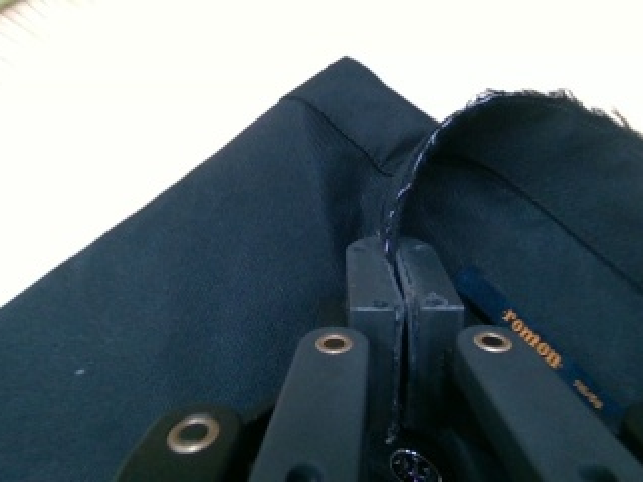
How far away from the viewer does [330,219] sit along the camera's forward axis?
117 millimetres

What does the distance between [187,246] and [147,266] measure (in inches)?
0.45

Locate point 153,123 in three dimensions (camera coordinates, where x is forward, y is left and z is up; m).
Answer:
(0.174, 0.065, 0.046)

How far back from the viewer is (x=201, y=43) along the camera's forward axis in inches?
7.40

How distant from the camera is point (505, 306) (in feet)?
0.36

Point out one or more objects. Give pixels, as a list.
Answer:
- small label (535, 348)
- black cloth (483, 129)

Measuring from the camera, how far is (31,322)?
11.4cm

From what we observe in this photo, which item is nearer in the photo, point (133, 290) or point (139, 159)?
point (133, 290)

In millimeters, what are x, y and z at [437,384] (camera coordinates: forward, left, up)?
(77, -21, -26)

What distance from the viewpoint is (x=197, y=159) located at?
0.17 meters

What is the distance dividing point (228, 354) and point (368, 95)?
0.09 m

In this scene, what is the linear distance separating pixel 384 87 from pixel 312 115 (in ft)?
0.09

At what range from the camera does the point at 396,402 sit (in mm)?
80

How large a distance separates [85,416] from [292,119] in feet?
0.32

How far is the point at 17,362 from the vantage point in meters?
0.11

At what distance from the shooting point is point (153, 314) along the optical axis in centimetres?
11.5

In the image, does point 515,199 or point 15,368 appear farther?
point 515,199

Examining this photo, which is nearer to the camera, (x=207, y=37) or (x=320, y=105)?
(x=320, y=105)
